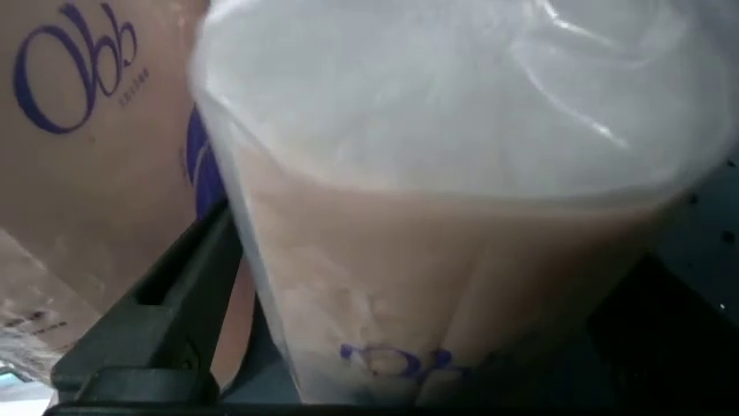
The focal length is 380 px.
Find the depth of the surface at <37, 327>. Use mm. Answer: Roughly 113 mm from the viewpoint.
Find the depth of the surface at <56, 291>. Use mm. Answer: Roughly 108 mm from the viewpoint.
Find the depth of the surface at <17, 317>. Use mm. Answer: Roughly 110 mm from the viewpoint.
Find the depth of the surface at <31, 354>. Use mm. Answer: Roughly 120 mm from the viewpoint.
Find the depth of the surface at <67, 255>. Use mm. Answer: Roughly 109 mm from the viewpoint.
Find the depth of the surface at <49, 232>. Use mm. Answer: Roughly 106 mm from the viewpoint.
